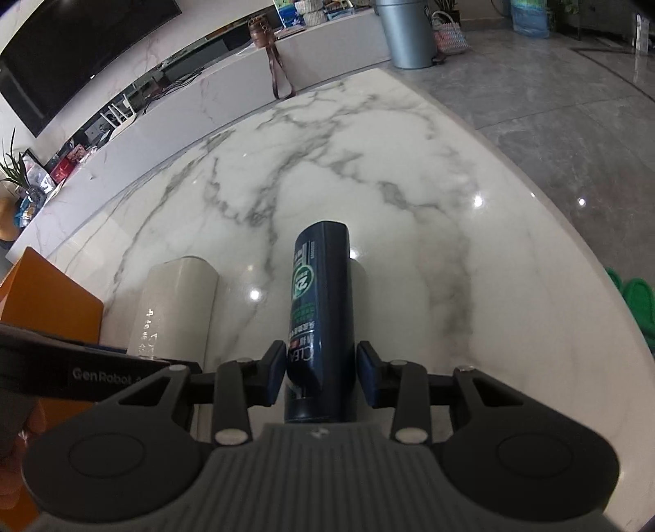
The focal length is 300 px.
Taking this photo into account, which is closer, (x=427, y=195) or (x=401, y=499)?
(x=401, y=499)

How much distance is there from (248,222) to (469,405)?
23.0cm

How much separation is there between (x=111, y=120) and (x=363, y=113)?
5.783 ft

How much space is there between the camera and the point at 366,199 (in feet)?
0.744

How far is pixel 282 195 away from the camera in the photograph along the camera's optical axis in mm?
262

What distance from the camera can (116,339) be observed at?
0.785 feet

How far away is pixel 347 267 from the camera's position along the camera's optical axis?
15.4 centimetres

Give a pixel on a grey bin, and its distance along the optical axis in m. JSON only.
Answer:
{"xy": [407, 32], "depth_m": 0.996}

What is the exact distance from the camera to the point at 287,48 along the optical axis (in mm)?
1150

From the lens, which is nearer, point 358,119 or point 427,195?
point 427,195

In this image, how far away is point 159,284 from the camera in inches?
8.32

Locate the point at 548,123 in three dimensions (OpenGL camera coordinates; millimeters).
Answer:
(758, 513, -727)

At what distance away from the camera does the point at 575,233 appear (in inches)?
6.09

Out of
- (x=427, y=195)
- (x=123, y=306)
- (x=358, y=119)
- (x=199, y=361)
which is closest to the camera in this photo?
(x=199, y=361)

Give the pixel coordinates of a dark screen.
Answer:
(73, 53)

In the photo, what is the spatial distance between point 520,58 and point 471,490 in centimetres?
177.6

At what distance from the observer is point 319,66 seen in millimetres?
1256

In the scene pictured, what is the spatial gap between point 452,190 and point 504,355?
124 mm

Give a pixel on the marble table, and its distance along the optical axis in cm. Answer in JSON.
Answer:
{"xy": [409, 172], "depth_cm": 22.8}

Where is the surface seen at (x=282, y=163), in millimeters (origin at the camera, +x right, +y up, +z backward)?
(-41, 111, -290)
